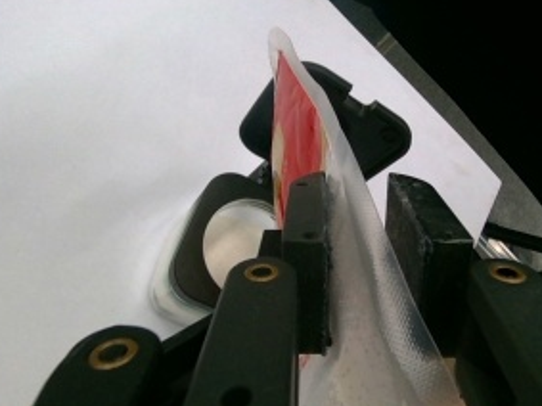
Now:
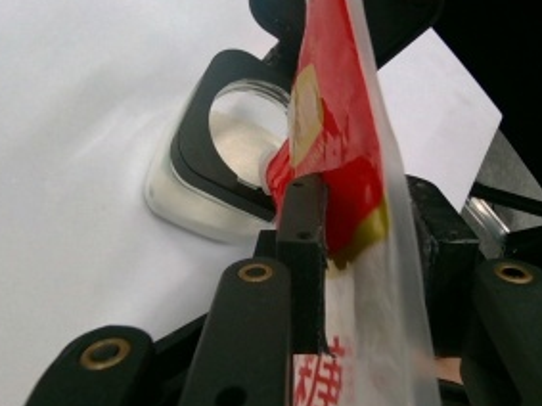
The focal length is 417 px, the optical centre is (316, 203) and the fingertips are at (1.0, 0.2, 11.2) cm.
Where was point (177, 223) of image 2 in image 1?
[180, 323]
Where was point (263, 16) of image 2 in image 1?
[251, 141]
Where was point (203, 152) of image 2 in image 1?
[196, 277]
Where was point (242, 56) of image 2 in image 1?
[235, 178]
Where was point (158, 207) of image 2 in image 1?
[161, 310]
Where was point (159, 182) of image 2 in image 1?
[161, 292]
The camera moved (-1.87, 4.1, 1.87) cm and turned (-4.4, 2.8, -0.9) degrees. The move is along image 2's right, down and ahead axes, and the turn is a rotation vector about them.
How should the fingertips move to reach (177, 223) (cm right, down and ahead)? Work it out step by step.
In image 1: (180, 323)
Lens distortion: small
With the camera's turn undone = (180, 323) rotated by (4.4, -2.8, 0.9) degrees = (158, 288)
Disparity in y = 288 - 223 = 65 px
Pixels from centre = 288 - 203 = 85 px
Depth = (focal length · move down - pixels from centre · move ahead) / disparity = (417 · 4.1 - 85 · 1.87) / 65 = (1709.7 - 158.95) / 65 = 1550.75 / 65 = 23.9 cm
Right of the camera = (x - centre x) · depth / focal length = (177 - 316) · 23.9 / 417 = -8.0 cm
Down from the camera = (y - centre y) · depth / focal length = (223 - 203) · 23.9 / 417 = 1.1 cm
From the fingertips = (right, down, depth) - fingertips = (-8.0, 1.1, 23.9) - (1.0, 0.2, 11.2) = (-9.0, 0.9, 12.7) cm
Between the fingers? no
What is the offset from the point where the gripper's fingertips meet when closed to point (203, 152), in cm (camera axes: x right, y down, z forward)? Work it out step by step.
In image 1: (196, 277)
Lens distortion: small
With the camera's turn undone = (196, 277) rotated by (4.4, -2.8, 0.9) degrees = (174, 243)
Disparity in y = 243 - 152 = 91 px
Pixels from centre = 243 - 203 = 40 px
Depth = (focal length · move down - pixels from centre · move ahead) / disparity = (417 · 4.1 - 40 · 1.87) / 91 = (1709.7 - 74.8) / 91 = 1634.9 / 91 = 18.0 cm
Right of the camera = (x - centre x) · depth / focal length = (203 - 316) · 18.0 / 417 = -4.9 cm
Down from the camera = (y - centre y) · depth / focal length = (152 - 203) · 18.0 / 417 = -2.2 cm
From the fingertips = (right, down, depth) - fingertips = (-4.9, -2.2, 18.0) - (1.0, 0.2, 11.2) = (-5.9, -2.4, 6.8) cm
Between the fingers? no
